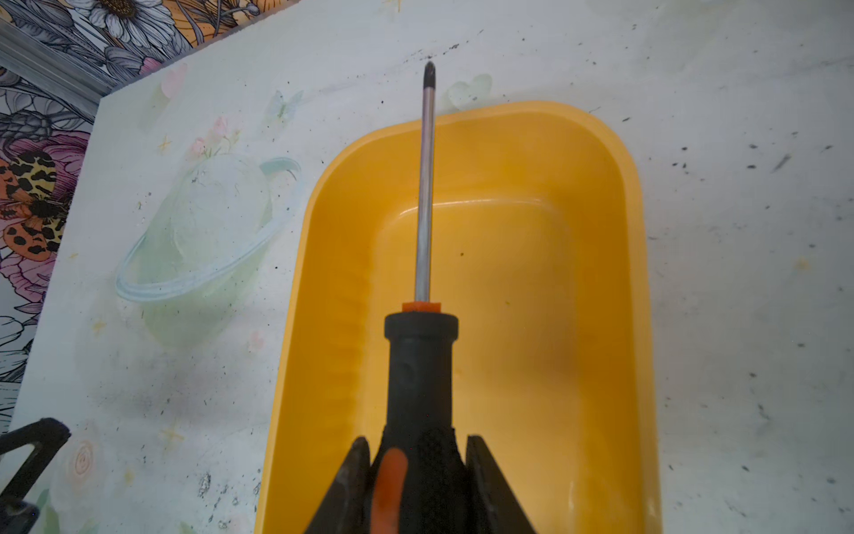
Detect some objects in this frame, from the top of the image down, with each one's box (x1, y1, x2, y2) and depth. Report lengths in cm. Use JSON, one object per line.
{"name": "yellow plastic tray", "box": [255, 102, 661, 534], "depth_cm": 18.6}
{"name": "black plastic part", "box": [371, 312, 468, 534], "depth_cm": 7.8}

